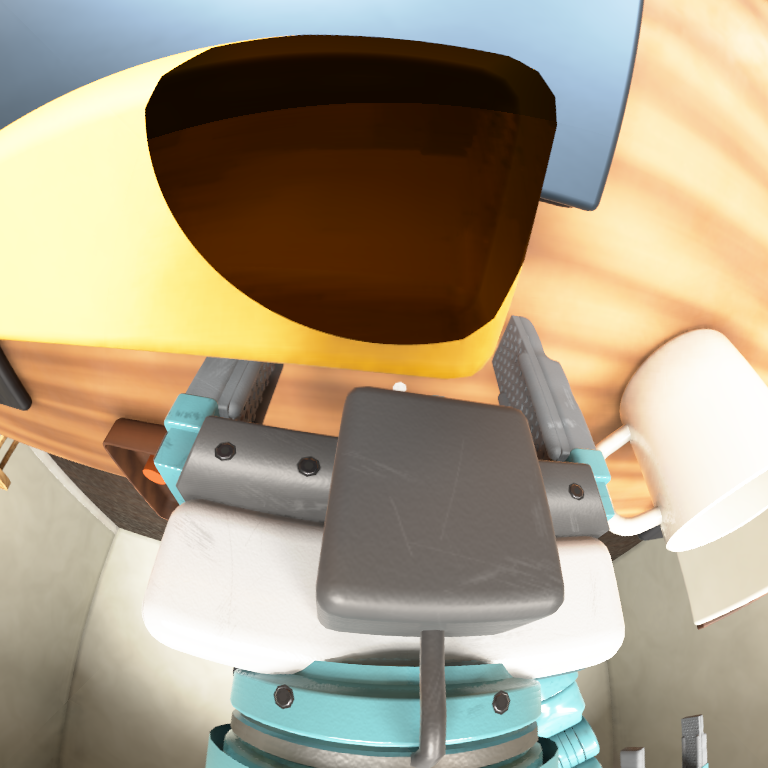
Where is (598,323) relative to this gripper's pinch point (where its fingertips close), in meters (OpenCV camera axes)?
(0.107, -0.004, 0.010)

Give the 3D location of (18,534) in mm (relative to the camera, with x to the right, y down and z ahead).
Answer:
(-2810, 1157, 1535)

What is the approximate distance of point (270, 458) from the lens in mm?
69

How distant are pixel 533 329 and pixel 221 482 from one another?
0.13 meters

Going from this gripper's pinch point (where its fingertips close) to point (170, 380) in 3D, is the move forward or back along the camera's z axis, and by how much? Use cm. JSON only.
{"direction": "forward", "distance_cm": 5.6}

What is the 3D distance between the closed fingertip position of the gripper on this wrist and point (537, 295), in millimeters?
69

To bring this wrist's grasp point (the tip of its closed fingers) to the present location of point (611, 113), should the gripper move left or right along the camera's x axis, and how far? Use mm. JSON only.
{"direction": "right", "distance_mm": 43}

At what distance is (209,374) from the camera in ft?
0.31

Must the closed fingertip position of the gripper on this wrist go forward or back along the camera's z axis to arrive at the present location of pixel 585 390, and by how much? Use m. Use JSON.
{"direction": "forward", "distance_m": 0.044}

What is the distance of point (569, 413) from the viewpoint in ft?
0.35

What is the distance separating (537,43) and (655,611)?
11.902 ft

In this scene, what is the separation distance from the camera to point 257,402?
116 mm

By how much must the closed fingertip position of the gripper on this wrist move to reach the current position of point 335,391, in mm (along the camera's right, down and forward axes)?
(-36, 32, 55)

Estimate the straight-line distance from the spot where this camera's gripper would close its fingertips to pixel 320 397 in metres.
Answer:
0.08

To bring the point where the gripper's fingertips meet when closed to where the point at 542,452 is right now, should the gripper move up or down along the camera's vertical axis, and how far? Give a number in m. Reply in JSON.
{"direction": "down", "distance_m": 0.050}

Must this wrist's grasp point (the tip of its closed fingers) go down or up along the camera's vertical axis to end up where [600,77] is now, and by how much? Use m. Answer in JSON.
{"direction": "up", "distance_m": 0.037}

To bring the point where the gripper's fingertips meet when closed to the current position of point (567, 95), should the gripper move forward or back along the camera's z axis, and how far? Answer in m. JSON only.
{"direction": "back", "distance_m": 0.105}

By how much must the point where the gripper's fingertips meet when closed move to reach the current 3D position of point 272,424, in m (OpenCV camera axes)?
(-0.083, 0.056, 0.080)

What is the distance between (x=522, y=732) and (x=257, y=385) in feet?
0.38

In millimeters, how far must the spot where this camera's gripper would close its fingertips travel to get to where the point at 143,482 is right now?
299
